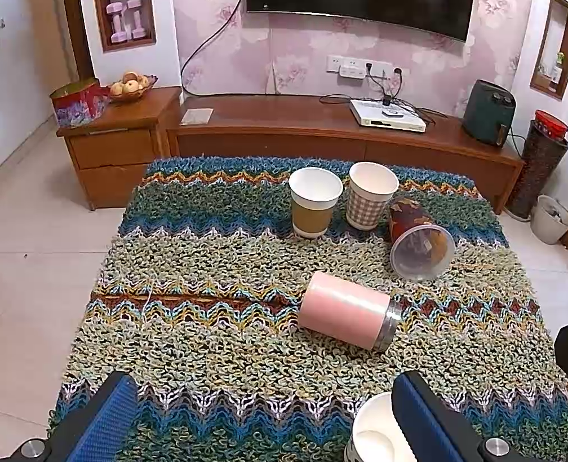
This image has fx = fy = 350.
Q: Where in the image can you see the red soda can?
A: Red soda can not visible
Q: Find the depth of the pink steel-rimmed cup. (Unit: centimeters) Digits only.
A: 34.6
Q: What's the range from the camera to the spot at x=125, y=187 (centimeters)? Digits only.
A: 147.7
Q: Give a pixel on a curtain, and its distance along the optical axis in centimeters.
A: Curtain not visible
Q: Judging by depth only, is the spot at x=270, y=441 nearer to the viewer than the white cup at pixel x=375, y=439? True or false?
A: False
